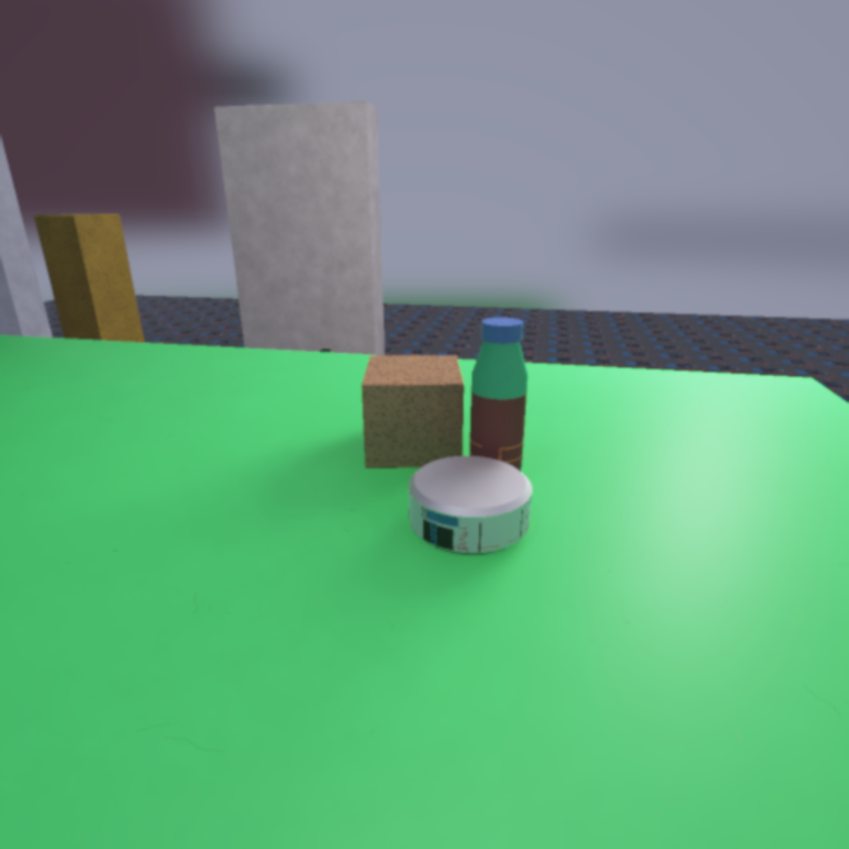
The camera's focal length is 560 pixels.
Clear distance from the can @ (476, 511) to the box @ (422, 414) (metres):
0.05
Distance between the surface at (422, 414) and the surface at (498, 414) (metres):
0.07
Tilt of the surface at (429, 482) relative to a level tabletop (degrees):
0
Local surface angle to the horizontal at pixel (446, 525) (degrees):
90
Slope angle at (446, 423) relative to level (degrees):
90
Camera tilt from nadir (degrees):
68
